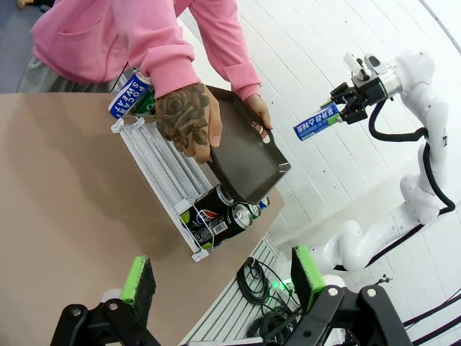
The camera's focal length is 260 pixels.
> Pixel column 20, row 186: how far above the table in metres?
Its height is 0.000 m.
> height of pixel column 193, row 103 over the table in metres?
Its height is 0.255 m.
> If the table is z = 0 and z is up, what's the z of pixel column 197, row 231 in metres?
Its height is 0.035 m.
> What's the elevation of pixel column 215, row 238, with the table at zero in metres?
Its height is 0.069 m.
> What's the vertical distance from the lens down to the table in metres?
It's 0.409 m up.
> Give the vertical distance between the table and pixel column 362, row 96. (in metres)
Its height is 0.501 m.
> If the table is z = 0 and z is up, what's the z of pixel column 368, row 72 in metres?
Its height is 0.548 m.
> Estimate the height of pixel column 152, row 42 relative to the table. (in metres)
It's 0.263 m up.
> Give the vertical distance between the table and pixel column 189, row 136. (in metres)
It's 0.218 m up.
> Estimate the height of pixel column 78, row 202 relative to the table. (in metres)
It's 0.000 m up.
